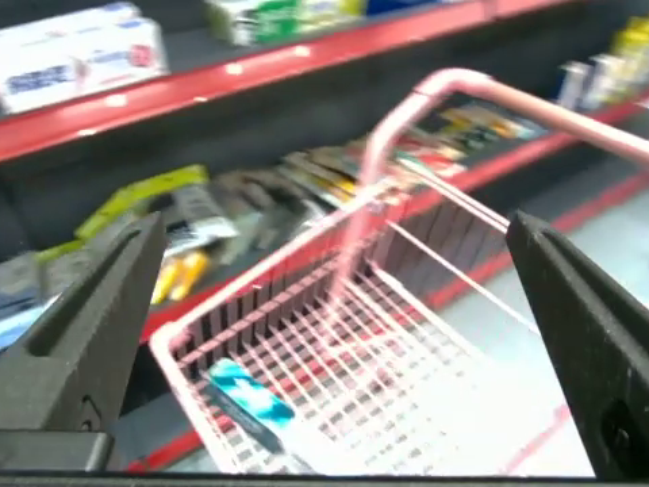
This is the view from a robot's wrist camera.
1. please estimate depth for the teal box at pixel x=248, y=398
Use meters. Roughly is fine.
The teal box at pixel x=248, y=398 sits about 0.6 m away.
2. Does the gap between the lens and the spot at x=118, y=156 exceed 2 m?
Nope.
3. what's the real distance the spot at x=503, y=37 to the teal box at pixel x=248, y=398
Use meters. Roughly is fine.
Straight line: 1.3 m.
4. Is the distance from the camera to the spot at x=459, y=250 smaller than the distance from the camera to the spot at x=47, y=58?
Nope.
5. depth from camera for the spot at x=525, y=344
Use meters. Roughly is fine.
1.4 m, roughly.
